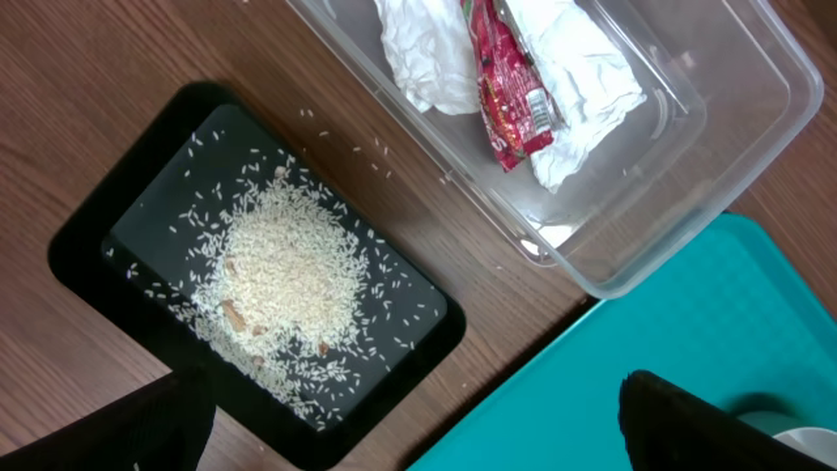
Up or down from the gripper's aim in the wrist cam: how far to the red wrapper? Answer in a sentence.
Go 1.4 cm up.
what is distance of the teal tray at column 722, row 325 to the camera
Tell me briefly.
38.3 cm or so.
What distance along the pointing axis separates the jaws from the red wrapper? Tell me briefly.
About 25.5 cm along the axis.
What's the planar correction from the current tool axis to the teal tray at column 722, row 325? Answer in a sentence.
It's 27.5 cm right and 16.8 cm down.
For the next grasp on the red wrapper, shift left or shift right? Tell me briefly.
Right, that's it.
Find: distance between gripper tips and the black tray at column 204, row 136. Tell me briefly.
Roughly 31.0 cm.
